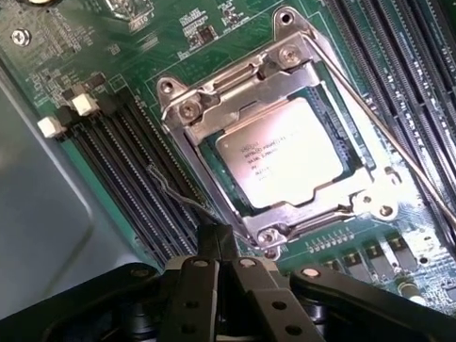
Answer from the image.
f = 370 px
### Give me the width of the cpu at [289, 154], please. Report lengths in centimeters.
Probably around 4.2 cm.

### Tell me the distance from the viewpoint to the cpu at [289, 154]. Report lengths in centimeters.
Roughly 15.3 cm from the viewpoint.

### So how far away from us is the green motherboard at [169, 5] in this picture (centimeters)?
Somewhere near 15.0 cm.

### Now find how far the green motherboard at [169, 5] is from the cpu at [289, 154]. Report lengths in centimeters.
Approximately 7.9 cm.

